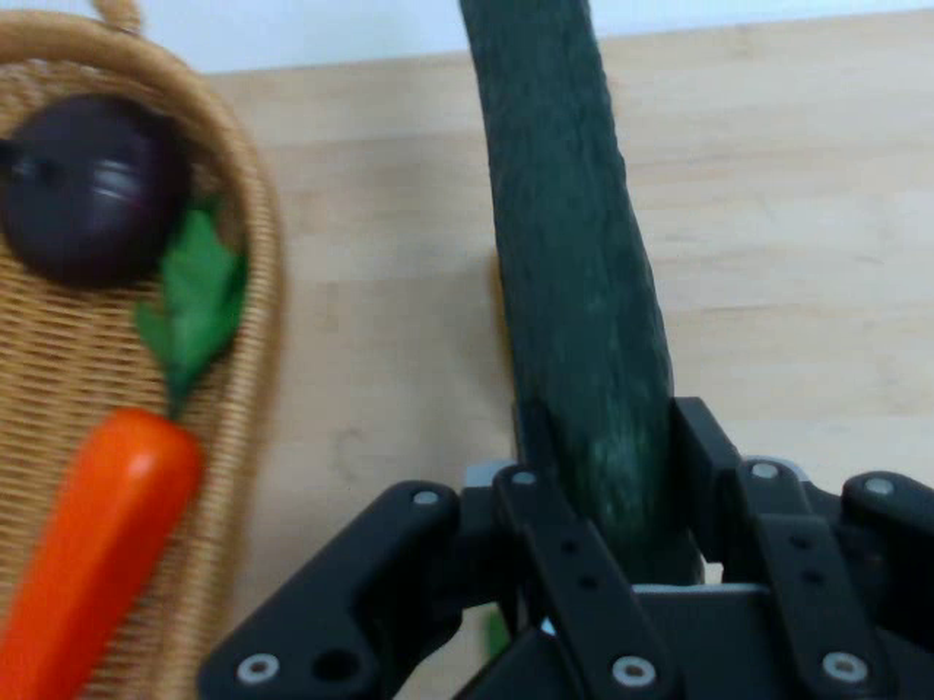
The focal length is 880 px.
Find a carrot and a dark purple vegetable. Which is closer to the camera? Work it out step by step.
Carrot: pixel (89, 538), depth ≈ 31.3 cm
Dark purple vegetable: pixel (92, 185), depth ≈ 34.4 cm
Comparison: 31.3 < 34.4
Closer: carrot
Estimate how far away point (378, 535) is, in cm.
13.4
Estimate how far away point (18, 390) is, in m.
0.379
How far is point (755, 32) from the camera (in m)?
0.421
